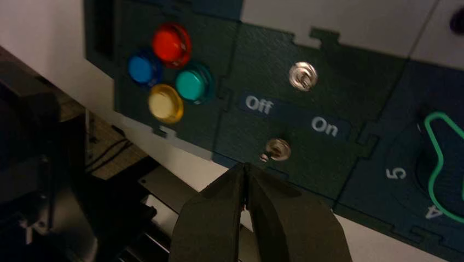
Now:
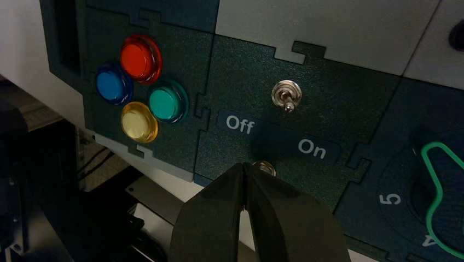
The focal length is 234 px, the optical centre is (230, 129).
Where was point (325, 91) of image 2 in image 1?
[338, 73]
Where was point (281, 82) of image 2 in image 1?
[299, 65]
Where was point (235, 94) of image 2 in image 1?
[256, 76]
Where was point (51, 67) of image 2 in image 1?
[85, 54]
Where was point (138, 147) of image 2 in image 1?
[162, 127]
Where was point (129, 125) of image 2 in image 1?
[156, 106]
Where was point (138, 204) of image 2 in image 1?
[150, 196]
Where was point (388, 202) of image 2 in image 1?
[394, 176]
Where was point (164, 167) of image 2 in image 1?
[186, 146]
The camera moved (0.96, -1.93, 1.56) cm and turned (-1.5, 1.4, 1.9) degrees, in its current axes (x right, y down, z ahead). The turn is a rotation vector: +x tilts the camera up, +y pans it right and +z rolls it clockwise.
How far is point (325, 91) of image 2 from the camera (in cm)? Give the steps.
Same point in image 1: (338, 73)
Lens distortion: small
Without the rotation = (338, 73) rotated by (1.5, -1.4, -1.9) degrees = (330, 64)
Parallax in y = 64 - 91 = -27 px
Pixels from centre = 64 - 129 = -65 px
Depth = (focal length * move down - pixels from centre * move ahead) / parallax = (234 * (-1.93) - (-65) * 1.56) / (-27) = (-451.62 - (-101.4)) / (-27) = -350.22 / (-27) = 13.0 cm
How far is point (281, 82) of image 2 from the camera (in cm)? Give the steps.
Same point in image 1: (299, 65)
Lens distortion: small
Without the rotation = (299, 65) rotated by (1.5, -1.4, -1.9) degrees = (291, 57)
Parallax in y = 57 - 82 = -25 px
Pixels from centre = 57 - 129 = -72 px
Depth = (focal length * move down - pixels from centre * move ahead) / parallax = (234 * (-1.93) - (-72) * 1.56) / (-25) = (-451.62 - (-112.32)) / (-25) = -339.3 / (-25) = 13.6 cm
